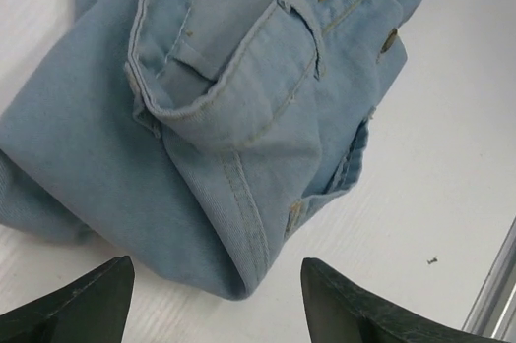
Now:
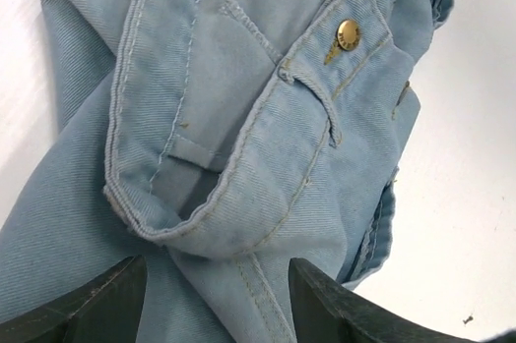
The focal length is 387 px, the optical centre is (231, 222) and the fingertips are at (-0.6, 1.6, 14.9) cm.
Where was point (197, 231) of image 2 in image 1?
[195, 118]
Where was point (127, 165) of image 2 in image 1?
[144, 52]
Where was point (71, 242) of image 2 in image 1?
[78, 106]
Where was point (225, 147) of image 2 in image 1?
[221, 60]
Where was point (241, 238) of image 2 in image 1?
[230, 135]
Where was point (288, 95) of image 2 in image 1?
[284, 21]
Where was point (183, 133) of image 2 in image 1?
[187, 40]
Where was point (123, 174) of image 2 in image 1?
[141, 58]
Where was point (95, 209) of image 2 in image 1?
[99, 86]
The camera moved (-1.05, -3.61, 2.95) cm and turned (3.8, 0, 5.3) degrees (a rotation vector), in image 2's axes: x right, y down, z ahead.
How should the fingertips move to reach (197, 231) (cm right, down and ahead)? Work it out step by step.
Same point in image 1: (195, 118)
Lens distortion: small
Without the rotation = (195, 118) rotated by (-3.8, 0, -5.3) degrees = (187, 149)
Parallax in y = 149 - 231 = -82 px
Pixels from centre = 149 - 222 = -73 px
Depth = (focal length * move down - pixels from centre * move ahead) / parallax = (387 * (-3.61) - (-73) * 2.95) / (-82) = (-1397.07 - (-215.35)) / (-82) = -1181.72 / (-82) = 14.4 cm
Right of the camera = (x - centre x) * depth / focal length = (197 - 231) * 14.4 / 387 = -1.3 cm
Down from the camera = (y - centre y) * depth / focal length = (231 - 222) * 14.4 / 387 = 0.3 cm
From the fingertips = (right, down, depth) - fingertips = (-1.3, 0.3, 14.4) - (-0.6, 1.6, 14.9) = (-0.7, -1.3, -0.5) cm
Is that point where the fingertips would close? maybe
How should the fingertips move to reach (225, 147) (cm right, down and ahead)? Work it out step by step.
Same point in image 1: (221, 60)
Lens distortion: small
Without the rotation = (221, 60) rotated by (-3.8, 0, -5.3) degrees = (208, 91)
Parallax in y = 91 - 147 = -56 px
Pixels from centre = 91 - 222 = -131 px
Depth = (focal length * move down - pixels from centre * move ahead) / parallax = (387 * (-3.61) - (-131) * 2.95) / (-56) = (-1397.07 - (-386.45)) / (-56) = -1010.62 / (-56) = 18.0 cm
Right of the camera = (x - centre x) * depth / focal length = (225 - 231) * 18.0 / 387 = -0.3 cm
Down from the camera = (y - centre y) * depth / focal length = (147 - 222) * 18.0 / 387 = -3.5 cm
From the fingertips = (right, down, depth) - fingertips = (-0.3, -3.5, 18.0) - (-0.6, 1.6, 14.9) = (0.3, -5.1, 3.1) cm
Is that point where the fingertips would close? no
